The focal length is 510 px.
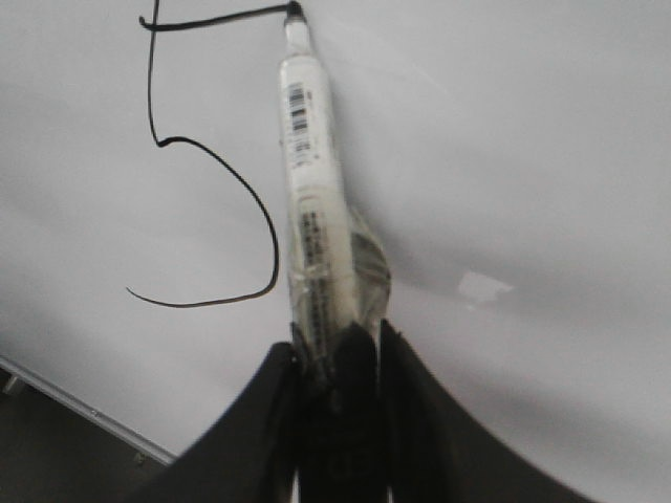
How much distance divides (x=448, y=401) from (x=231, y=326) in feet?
0.627

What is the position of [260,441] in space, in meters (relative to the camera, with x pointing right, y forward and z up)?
(-0.010, 0.076, -0.030)

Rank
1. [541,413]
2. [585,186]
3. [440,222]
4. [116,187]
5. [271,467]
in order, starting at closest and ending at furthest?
[271,467] → [585,186] → [440,222] → [541,413] → [116,187]

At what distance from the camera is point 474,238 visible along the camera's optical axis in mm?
173

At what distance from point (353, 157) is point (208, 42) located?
66mm

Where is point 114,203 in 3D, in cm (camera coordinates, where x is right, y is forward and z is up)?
(-10.7, 25.6, 1.8)

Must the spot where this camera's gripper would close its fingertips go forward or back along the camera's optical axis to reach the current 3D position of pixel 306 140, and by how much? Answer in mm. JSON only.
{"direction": "forward", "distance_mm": 24}

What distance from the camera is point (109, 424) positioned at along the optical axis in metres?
0.400

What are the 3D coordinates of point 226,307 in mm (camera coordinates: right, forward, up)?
(-52, 256, -34)

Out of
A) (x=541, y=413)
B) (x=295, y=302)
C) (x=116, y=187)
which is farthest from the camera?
(x=116, y=187)

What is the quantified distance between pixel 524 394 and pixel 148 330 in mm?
209

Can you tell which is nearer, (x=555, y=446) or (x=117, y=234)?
(x=555, y=446)

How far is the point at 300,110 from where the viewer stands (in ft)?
0.472

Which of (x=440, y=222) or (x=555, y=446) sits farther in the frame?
(x=555, y=446)

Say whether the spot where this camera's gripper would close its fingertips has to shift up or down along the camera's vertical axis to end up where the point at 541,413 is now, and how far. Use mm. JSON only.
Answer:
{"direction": "down", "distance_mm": 34}

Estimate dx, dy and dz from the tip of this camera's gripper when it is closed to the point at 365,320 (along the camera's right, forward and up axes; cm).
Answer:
(0.5, 0.8, 1.2)

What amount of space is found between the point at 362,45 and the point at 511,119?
5.0cm

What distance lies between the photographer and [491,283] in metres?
0.179

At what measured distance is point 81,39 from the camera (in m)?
0.210

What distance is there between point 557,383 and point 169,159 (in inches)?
6.96

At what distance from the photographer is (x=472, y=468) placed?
67 mm

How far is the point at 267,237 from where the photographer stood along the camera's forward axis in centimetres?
21.9

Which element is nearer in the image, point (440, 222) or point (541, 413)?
point (440, 222)

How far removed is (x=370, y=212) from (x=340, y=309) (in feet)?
0.242

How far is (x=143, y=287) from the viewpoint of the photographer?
28.2 cm

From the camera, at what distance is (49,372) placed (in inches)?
15.96

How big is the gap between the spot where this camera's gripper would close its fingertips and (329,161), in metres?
0.057
